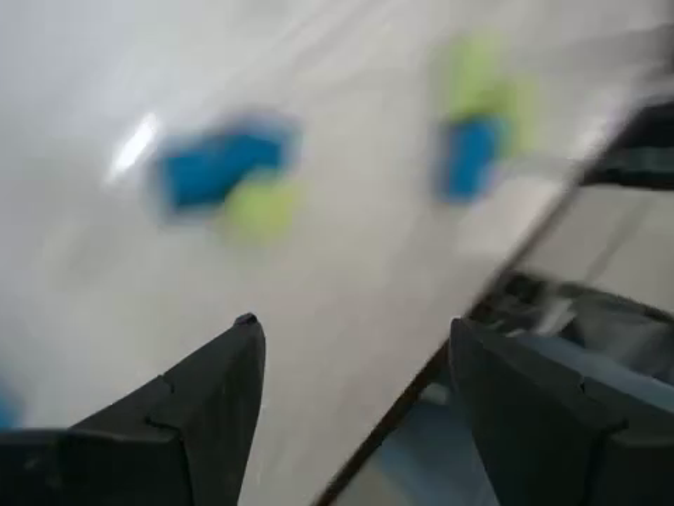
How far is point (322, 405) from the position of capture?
34.5 cm

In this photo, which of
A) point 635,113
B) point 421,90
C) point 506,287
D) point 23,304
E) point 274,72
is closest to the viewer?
point 23,304

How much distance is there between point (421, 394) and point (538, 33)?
0.344m

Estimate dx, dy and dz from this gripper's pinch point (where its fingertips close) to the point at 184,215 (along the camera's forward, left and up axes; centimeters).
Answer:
(14.3, 9.1, 4.1)

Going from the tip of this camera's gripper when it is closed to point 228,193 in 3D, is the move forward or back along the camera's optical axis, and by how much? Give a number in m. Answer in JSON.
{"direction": "forward", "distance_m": 0.135}

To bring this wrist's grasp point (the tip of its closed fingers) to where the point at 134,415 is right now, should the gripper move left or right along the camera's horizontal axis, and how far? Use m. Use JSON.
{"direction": "left", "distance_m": 0.033}

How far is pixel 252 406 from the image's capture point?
9.2cm

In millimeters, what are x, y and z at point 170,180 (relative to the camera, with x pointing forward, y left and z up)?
(230, 86, 37)

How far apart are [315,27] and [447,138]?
0.143m

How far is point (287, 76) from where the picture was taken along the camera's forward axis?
0.907 feet

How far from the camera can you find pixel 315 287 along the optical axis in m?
0.319

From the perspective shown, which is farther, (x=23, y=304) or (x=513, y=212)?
(x=513, y=212)

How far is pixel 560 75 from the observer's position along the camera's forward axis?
45.0cm

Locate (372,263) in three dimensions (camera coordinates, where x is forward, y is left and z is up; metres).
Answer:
(0.348, -0.027, -0.008)

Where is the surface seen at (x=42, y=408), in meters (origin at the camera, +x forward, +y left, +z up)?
(0.226, 0.152, -0.080)

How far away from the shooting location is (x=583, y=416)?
6.3 centimetres

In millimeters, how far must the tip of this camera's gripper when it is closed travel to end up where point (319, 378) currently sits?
241

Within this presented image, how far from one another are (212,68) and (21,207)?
0.396ft

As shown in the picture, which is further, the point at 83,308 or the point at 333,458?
the point at 333,458

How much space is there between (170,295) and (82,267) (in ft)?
0.163

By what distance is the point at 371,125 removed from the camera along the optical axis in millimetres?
322

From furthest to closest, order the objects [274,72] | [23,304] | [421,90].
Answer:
1. [421,90]
2. [274,72]
3. [23,304]

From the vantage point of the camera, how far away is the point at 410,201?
0.360 m

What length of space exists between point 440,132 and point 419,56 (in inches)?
2.36

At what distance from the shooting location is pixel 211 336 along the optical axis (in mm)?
278

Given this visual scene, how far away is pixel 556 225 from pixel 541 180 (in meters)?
0.066
